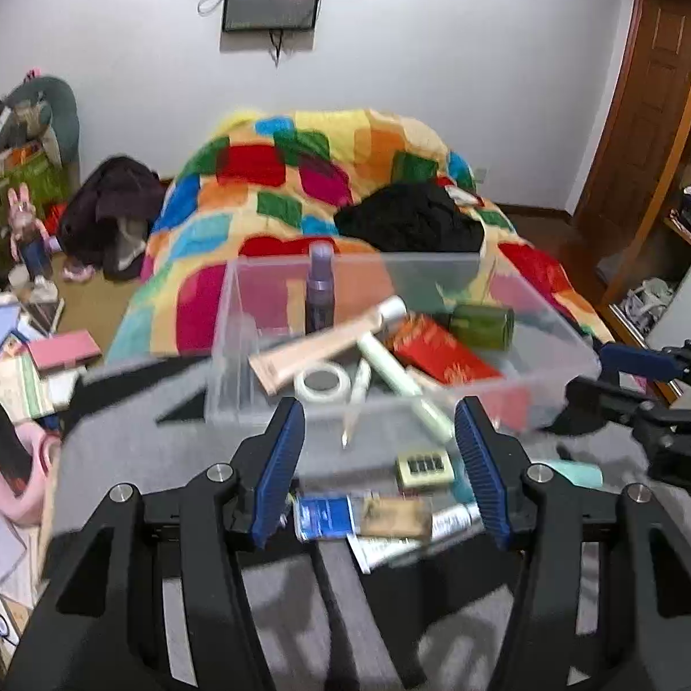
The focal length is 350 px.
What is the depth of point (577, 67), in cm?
150.9
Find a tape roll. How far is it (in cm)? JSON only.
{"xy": [315, 387], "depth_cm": 24.4}
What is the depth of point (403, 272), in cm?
31.5
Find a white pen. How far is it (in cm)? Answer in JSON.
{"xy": [363, 374], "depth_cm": 26.9}
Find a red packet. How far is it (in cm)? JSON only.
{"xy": [424, 345], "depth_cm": 28.5}
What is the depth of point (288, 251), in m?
0.513
